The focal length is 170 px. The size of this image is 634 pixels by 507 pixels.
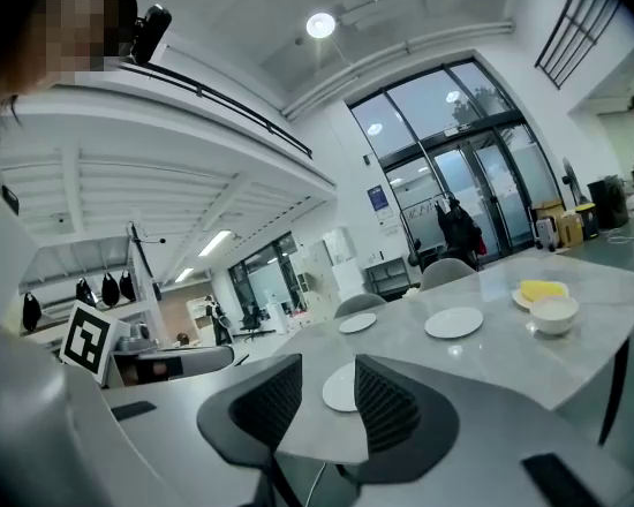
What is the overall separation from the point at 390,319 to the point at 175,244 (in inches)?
165.10

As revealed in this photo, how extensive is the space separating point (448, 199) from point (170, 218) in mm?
4575

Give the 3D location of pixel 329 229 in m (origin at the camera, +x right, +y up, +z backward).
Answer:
(0.259, 0.516, -3.783)

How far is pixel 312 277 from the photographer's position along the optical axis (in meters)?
3.553

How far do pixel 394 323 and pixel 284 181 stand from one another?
2416 mm

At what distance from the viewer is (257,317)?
15.830 feet

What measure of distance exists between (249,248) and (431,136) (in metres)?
5.210

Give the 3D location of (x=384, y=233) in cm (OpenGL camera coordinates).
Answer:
(128.9, 40.2, -320.8)

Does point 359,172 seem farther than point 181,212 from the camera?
Yes

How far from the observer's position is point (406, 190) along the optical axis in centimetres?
323.0

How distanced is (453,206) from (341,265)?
87.30 inches

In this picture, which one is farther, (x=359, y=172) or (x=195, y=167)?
(x=359, y=172)

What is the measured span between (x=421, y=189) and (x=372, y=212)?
1.117m

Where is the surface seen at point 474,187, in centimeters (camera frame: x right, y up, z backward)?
(302.1, 137.5, -258.8)

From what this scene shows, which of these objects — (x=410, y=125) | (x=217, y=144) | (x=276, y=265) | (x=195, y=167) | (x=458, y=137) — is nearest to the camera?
(x=217, y=144)

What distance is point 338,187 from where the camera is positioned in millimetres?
3644

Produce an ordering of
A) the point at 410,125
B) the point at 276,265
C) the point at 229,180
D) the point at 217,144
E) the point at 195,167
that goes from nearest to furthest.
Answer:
1. the point at 217,144
2. the point at 195,167
3. the point at 229,180
4. the point at 410,125
5. the point at 276,265

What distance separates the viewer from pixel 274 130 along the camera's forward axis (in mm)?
2798

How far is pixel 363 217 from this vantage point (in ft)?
11.166

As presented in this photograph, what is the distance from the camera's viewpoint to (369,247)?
3362 millimetres

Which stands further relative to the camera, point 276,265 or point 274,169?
point 276,265

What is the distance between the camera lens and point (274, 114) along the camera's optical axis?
3.387 metres

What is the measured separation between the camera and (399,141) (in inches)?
126.68
